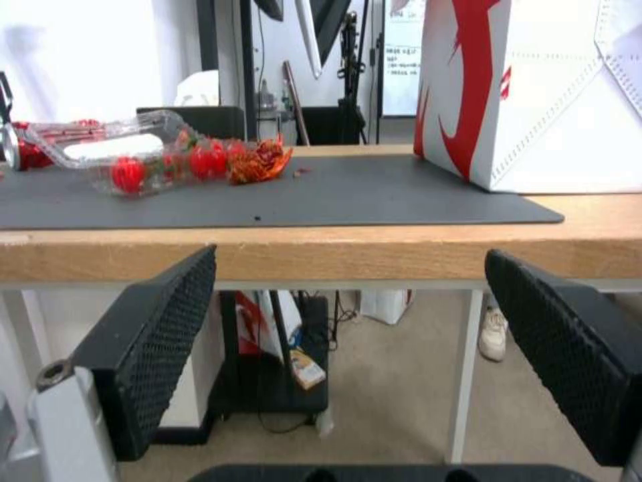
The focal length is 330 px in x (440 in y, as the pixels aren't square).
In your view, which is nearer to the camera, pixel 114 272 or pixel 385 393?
pixel 114 272

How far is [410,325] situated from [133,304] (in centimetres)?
172.4

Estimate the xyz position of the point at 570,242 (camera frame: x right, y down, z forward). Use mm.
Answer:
(160, 1, 207)

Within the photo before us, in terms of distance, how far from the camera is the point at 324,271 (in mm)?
222

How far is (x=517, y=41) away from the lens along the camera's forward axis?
0.932 ft

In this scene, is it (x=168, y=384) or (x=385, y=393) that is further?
(x=385, y=393)

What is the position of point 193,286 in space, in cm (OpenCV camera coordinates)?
(-4.3, 1.1, 10.7)

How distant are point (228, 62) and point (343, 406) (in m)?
1.048

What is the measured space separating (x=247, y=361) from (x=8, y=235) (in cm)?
114.8

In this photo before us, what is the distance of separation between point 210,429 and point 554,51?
123.5 centimetres

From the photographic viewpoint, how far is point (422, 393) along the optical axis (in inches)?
51.39

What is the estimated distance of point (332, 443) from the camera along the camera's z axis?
111.8cm

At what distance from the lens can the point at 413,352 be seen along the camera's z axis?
151.7cm

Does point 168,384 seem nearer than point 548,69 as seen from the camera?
Yes

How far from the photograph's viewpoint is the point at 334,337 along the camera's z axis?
1.588m

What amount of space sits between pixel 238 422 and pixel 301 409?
0.793ft

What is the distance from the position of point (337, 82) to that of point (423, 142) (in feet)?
7.712

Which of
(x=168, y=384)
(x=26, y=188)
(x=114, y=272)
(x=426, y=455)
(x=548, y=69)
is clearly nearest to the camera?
(x=168, y=384)

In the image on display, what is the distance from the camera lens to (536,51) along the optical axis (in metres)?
0.287

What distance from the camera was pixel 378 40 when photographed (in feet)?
7.941

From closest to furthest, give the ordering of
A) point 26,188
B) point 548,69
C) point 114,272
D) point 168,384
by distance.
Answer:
1. point 168,384
2. point 114,272
3. point 548,69
4. point 26,188

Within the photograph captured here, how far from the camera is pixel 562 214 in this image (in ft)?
0.810

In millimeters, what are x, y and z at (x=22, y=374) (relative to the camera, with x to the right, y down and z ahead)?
(-874, 294, 935)
